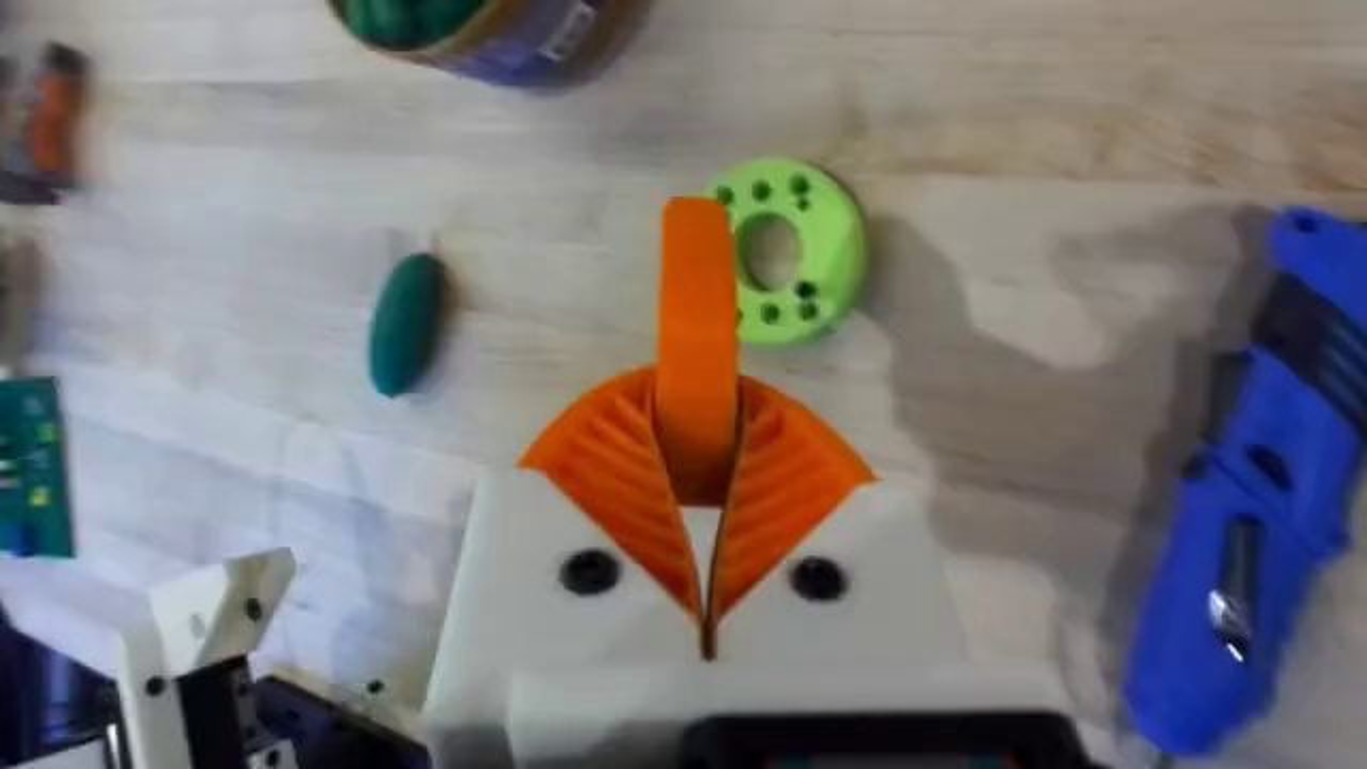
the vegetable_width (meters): 0.04
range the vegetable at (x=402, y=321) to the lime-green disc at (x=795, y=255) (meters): 0.24
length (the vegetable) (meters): 0.09
